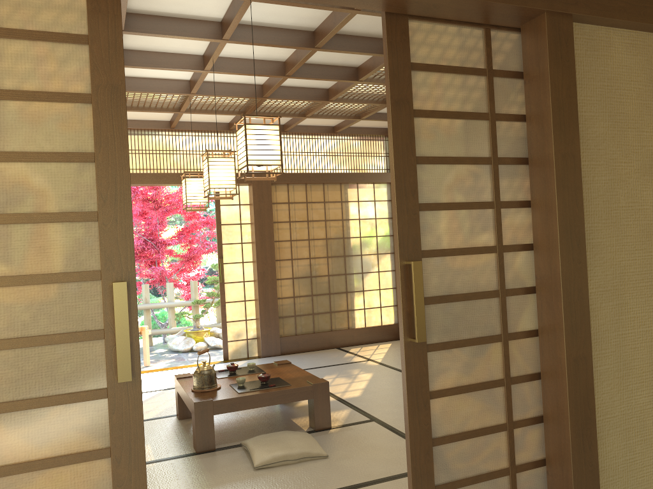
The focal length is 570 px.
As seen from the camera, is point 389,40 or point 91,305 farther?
point 389,40

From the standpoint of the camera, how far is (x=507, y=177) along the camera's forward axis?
2329 mm

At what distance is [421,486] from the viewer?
2.13 m

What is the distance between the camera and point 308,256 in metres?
7.56

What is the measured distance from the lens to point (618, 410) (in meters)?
2.36

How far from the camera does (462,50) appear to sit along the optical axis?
2.26 metres

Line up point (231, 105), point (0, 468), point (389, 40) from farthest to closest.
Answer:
point (231, 105) → point (389, 40) → point (0, 468)

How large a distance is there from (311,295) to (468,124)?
18.0 feet

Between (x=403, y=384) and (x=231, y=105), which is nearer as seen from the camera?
(x=403, y=384)

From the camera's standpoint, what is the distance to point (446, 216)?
7.26 ft

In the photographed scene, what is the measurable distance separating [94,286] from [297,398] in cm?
266

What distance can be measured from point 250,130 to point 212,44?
4.78ft

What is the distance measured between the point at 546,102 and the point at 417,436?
1382mm

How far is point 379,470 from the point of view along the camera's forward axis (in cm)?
339

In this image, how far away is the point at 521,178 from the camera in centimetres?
236

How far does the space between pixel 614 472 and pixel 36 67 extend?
2606 millimetres

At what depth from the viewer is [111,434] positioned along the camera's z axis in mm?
1719

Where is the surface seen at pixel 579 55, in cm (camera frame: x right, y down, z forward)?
(104, -78, 233)

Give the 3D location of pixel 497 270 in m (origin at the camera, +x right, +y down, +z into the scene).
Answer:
(0.69, 0.11, 2.30)

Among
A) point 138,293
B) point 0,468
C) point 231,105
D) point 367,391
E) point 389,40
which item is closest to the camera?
point 0,468

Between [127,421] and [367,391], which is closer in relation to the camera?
[127,421]

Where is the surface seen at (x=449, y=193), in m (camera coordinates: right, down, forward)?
(0.48, -0.20, 2.22)

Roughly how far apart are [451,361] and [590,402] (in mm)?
580
